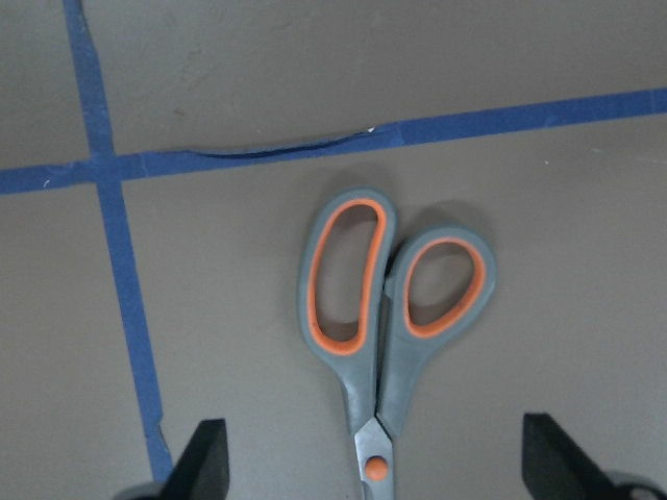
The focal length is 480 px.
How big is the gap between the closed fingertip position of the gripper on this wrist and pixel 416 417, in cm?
5.8

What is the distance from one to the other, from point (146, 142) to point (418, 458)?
0.177 metres

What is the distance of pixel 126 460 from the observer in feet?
0.696

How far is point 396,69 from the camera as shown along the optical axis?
188mm

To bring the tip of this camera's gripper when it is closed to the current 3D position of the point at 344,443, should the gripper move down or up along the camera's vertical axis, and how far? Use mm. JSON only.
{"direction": "down", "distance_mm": 27}

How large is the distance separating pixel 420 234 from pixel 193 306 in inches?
3.85

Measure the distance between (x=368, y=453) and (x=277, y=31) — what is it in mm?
176

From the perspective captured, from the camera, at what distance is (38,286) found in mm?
199

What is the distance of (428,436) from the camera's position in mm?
213

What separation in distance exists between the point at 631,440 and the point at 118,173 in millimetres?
248

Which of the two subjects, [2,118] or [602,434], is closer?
[2,118]

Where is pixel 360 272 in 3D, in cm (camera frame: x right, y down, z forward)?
(1.0, 0.9, 20.0)

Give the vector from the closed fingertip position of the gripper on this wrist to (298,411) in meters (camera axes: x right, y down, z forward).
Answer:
(-0.028, 0.012, 0.050)

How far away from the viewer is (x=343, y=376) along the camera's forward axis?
198 millimetres

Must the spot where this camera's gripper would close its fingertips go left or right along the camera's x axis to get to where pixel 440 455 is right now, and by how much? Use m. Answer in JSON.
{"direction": "right", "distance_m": 0.035}

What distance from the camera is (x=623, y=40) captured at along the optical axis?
0.188 m

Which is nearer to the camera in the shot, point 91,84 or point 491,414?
point 91,84

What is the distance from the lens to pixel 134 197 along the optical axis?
0.194 meters

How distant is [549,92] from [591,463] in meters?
0.139

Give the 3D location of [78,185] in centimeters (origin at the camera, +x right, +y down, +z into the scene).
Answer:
(-10.2, -2.6, 19.3)

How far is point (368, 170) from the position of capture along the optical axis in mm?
194

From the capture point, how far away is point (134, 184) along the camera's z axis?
193 millimetres

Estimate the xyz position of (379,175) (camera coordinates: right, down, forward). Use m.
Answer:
(0.018, -0.031, 0.195)

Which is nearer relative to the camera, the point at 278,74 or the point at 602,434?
the point at 278,74
